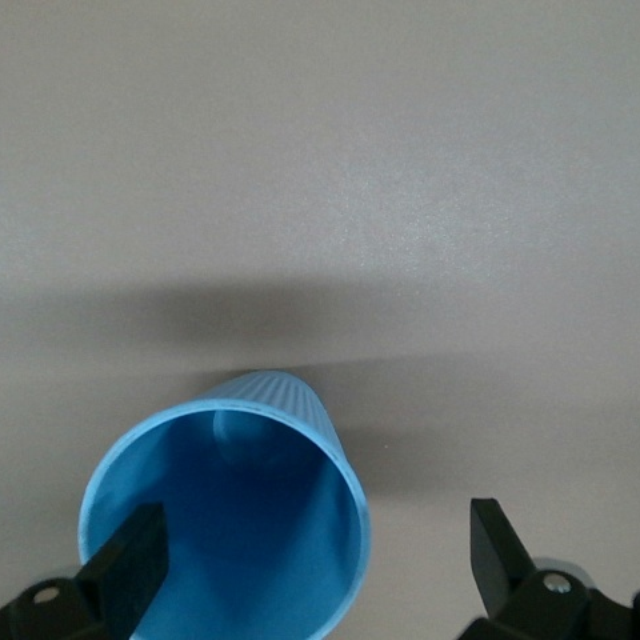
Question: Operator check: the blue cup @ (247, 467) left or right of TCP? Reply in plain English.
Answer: To line up with the blue cup @ (247, 467), the gripper must shift left.

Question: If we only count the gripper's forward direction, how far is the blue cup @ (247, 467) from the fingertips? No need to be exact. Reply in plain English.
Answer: The forward distance from the fingertips along the approach axis to the blue cup @ (247, 467) is 0.08 m.

